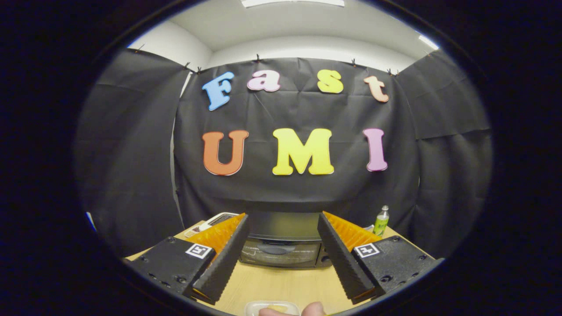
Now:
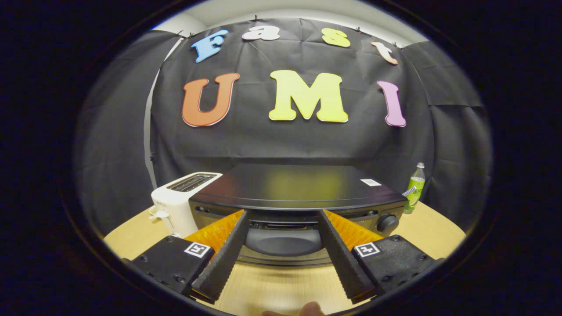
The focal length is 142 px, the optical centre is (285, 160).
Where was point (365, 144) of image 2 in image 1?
[347, 189]
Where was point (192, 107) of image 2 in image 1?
[211, 158]
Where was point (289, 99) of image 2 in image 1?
[287, 157]
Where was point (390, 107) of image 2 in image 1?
[373, 154]
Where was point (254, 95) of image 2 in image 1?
[261, 153]
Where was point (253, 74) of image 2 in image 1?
[259, 132]
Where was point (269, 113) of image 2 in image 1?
[272, 169]
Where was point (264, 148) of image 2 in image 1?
[269, 195]
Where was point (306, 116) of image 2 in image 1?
[300, 171]
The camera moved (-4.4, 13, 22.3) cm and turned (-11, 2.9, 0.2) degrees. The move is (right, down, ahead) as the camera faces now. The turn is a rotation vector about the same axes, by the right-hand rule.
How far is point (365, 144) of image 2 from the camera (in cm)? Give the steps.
Match in image 1: (347, 189)
Lens distortion: too large to triangulate
Estimated depth ≈ 57.8 cm
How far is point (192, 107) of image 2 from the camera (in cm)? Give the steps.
Match in image 1: (211, 158)
Lens distortion: too large to triangulate
Estimated depth ≈ 51.8 cm
